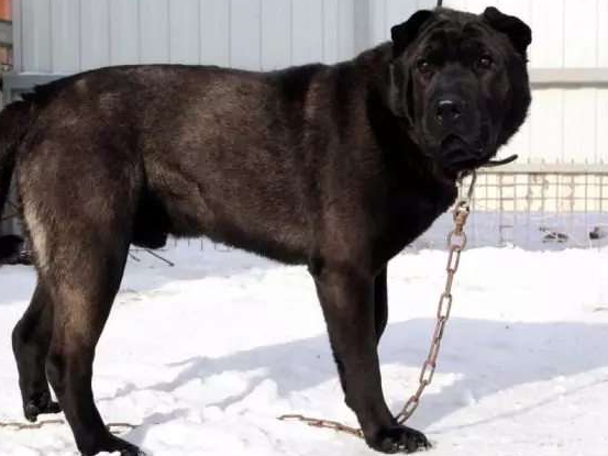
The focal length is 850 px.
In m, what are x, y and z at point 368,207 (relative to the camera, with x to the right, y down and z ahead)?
(0.20, -0.07, 2.66)

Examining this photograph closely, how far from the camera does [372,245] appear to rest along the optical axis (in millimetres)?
2666

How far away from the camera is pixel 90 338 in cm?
264

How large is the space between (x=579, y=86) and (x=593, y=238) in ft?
3.95

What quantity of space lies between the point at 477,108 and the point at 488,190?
4.48 meters

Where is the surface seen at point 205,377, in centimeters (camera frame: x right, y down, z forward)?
(-40, 61, 346)

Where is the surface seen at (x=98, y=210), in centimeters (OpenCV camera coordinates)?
(-64, -6, 263)

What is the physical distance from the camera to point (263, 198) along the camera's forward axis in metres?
2.83

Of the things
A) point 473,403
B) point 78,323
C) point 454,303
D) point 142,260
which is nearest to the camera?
point 78,323

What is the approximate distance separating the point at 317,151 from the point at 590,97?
4.55m

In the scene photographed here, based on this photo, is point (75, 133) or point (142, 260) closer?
point (75, 133)

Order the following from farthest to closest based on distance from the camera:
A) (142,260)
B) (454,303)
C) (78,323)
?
(142,260) → (454,303) → (78,323)

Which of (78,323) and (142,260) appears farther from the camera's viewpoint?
(142,260)

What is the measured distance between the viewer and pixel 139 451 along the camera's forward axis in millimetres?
2544

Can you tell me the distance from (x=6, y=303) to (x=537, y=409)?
3.18 m

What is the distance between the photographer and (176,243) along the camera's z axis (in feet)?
21.8

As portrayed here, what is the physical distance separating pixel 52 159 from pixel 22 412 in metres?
0.95

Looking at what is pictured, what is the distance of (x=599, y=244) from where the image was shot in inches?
253

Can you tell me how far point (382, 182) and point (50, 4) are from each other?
5160 mm

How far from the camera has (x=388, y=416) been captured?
271 cm

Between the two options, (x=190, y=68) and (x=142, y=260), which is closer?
(x=190, y=68)

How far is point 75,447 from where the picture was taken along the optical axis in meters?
2.64

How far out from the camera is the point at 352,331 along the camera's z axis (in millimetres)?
2682
